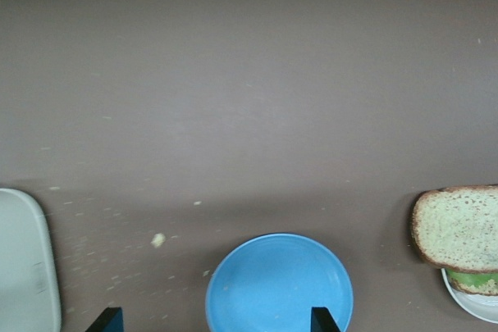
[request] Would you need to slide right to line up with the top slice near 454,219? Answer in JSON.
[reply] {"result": true}
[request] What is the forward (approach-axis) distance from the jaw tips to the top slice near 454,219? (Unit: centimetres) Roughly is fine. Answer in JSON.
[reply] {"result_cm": 24}
